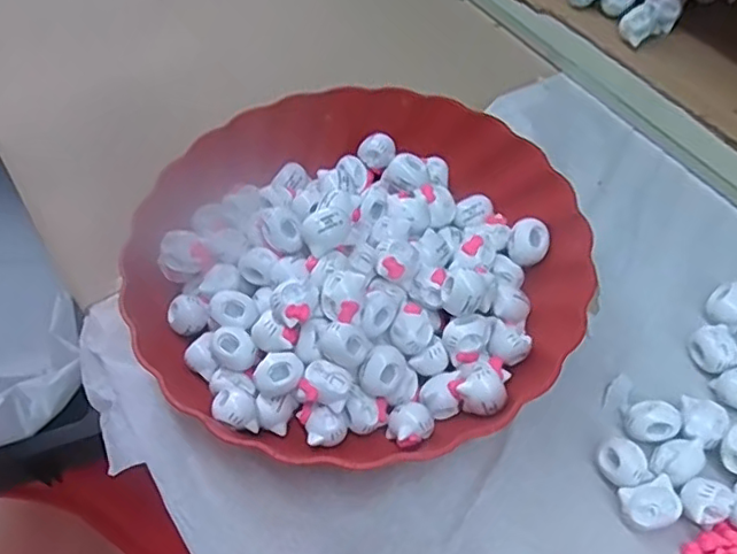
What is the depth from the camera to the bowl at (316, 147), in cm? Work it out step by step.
Edges: (121, 277), (598, 281)
Physical span across the line of sight ≈ 26.4 cm
Span in the image = √((598 - 121)² + (281 - 277)²) = 477 px
Focal length ≈ 660 px
Depth = focal length · physical span / span in the image = 660 · 26.4 / 477 = 36.5 cm
